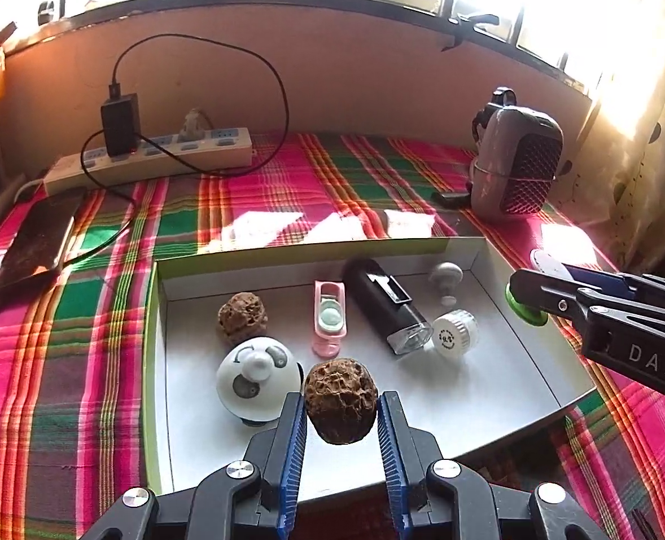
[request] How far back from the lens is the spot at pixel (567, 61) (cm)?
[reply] It's 47.4 centimetres away.
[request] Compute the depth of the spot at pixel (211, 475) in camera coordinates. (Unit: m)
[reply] It's roughly 0.069 metres from the lens.
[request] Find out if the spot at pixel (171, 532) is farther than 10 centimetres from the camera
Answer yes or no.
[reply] No
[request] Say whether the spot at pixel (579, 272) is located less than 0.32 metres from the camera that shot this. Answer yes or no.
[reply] Yes
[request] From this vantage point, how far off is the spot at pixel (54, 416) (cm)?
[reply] Its depth is about 13.4 centimetres.
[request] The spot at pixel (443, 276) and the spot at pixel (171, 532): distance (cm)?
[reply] Just about 22.1 centimetres.
